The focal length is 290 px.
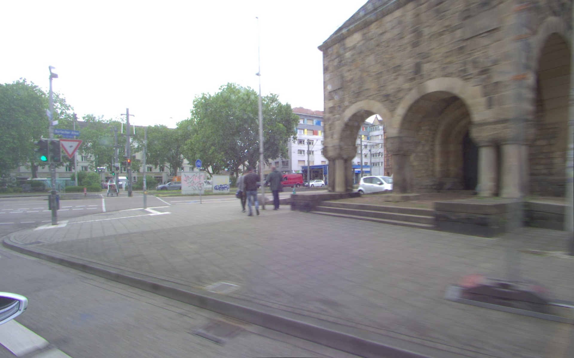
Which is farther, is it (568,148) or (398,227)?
(568,148)

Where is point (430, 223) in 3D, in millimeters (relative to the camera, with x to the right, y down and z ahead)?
(3557, 922, 7289)

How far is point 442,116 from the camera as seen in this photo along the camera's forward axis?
13783mm

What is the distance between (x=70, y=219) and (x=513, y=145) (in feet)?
54.1

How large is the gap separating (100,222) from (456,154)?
51.3 ft

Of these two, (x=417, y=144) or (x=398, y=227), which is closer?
(x=398, y=227)

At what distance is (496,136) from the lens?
727 centimetres

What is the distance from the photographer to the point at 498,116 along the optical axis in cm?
723

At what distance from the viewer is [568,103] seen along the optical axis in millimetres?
10099

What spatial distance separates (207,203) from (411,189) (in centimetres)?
1428

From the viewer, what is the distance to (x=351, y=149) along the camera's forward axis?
12.2 m

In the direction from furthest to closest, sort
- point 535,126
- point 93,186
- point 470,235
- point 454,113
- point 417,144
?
point 93,186 → point 454,113 → point 417,144 → point 535,126 → point 470,235

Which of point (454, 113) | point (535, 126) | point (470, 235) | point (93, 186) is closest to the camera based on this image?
point (470, 235)

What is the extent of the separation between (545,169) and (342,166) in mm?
7177

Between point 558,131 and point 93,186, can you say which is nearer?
point 558,131

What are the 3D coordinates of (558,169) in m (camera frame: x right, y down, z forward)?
(9.60, -0.50, 10.41)

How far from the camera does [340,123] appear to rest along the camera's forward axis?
11.8 m

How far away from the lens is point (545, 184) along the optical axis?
10562 mm

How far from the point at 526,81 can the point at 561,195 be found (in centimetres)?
1035

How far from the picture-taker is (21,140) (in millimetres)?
46030

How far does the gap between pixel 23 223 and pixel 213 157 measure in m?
51.9

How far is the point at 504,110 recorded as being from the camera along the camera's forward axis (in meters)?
7.13

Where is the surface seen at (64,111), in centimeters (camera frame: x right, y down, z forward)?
(-5464, -1728, 7198)
